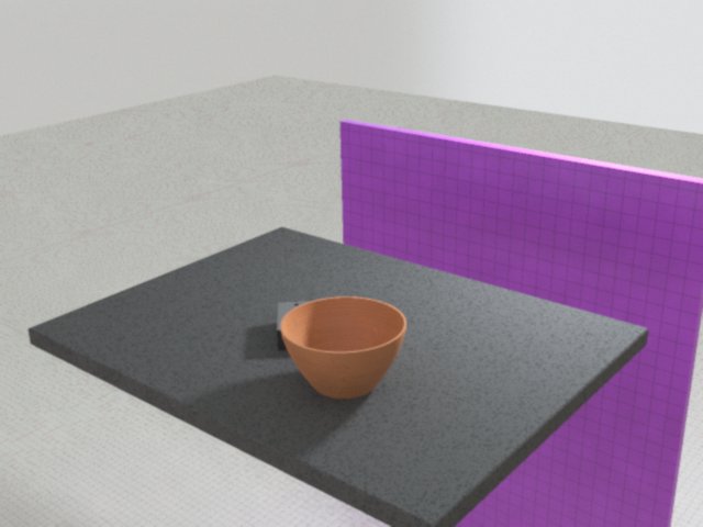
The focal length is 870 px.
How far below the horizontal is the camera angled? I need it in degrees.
22
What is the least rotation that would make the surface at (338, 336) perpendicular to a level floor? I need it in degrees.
27
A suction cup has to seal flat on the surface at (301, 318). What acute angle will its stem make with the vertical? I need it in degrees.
75
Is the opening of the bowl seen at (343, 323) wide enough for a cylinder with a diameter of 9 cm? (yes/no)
Yes.
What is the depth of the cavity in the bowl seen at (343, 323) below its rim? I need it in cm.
8
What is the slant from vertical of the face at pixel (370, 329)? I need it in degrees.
24
